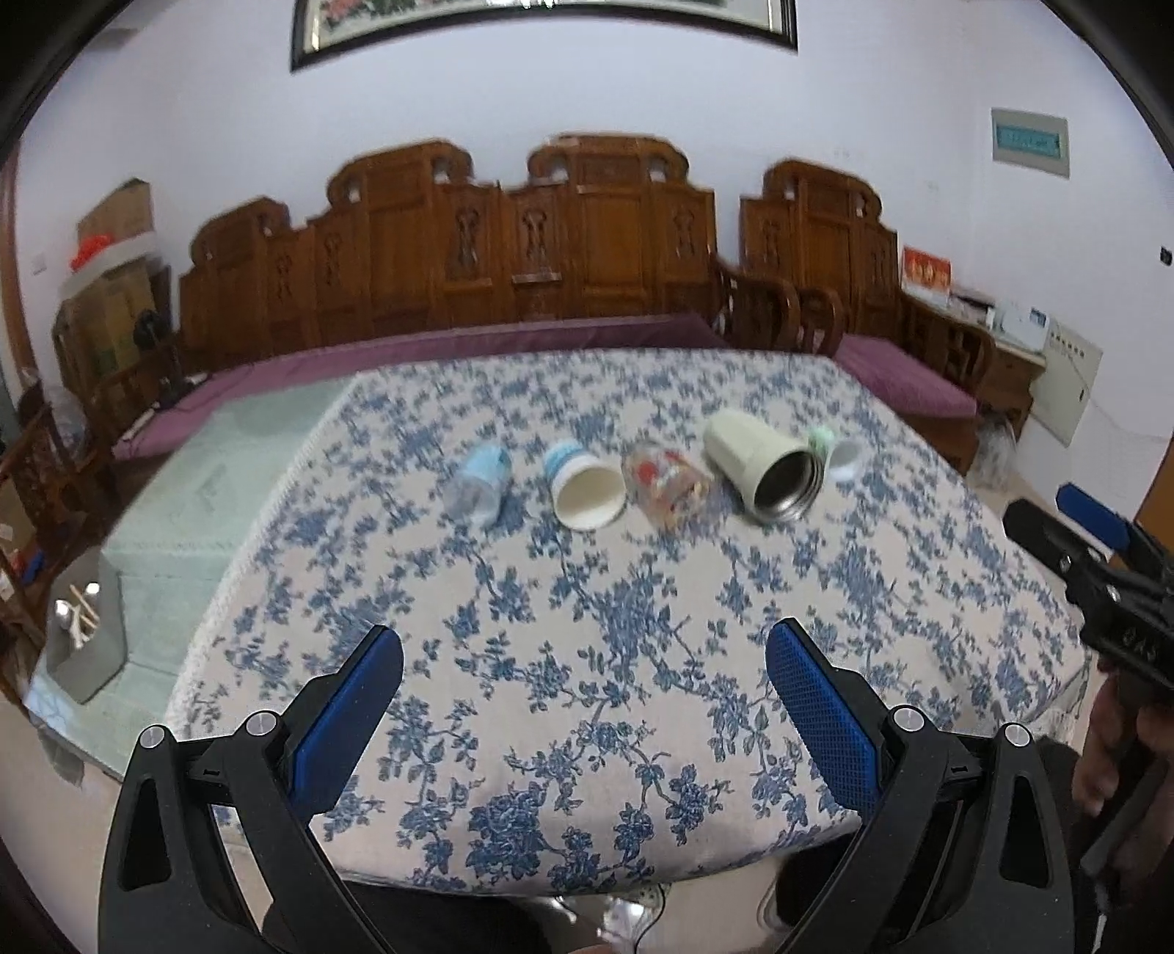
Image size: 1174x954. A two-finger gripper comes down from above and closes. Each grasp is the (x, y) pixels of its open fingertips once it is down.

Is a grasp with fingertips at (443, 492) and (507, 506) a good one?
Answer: Yes

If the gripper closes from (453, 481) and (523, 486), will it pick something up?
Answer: Yes

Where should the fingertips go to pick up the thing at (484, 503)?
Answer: [[437, 492], [519, 495]]

